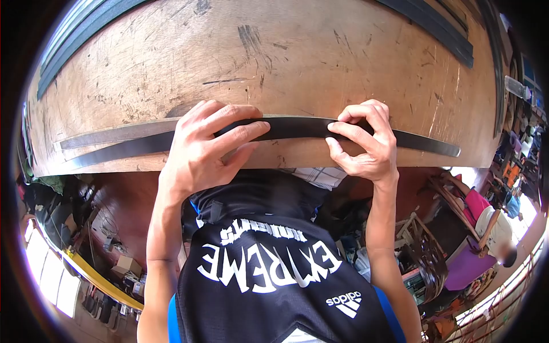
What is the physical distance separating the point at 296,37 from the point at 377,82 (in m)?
0.134

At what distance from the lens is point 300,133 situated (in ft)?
0.807

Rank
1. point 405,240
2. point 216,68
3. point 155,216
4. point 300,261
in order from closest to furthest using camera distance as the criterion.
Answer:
point 216,68 < point 155,216 < point 300,261 < point 405,240

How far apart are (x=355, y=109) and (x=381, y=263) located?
0.995 feet

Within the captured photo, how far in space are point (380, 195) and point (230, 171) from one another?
24.5cm

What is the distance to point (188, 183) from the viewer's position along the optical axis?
0.595 feet

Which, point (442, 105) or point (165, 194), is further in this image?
point (442, 105)

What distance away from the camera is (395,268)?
10.60 inches

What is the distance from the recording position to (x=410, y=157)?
11.54 inches

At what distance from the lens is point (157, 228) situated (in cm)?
22.4

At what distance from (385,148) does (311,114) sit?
4.31 inches

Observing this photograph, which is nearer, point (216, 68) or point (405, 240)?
point (216, 68)

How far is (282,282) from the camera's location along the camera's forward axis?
0.205m

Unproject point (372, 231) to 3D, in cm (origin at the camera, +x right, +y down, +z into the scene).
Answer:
(19.5, 13.3, 34.0)

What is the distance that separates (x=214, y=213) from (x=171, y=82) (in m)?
0.267

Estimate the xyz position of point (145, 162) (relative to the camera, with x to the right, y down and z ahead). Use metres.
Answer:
(-0.244, -0.017, 0.239)

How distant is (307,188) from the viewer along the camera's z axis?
441mm

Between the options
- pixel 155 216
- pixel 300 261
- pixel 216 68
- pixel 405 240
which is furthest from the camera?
pixel 405 240

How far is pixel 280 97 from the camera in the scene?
215 mm

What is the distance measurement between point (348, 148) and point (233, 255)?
26.1 cm

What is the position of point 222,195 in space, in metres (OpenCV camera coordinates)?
(-0.150, 0.057, 0.404)

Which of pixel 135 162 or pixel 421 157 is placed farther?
pixel 421 157

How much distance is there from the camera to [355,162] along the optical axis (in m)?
0.235
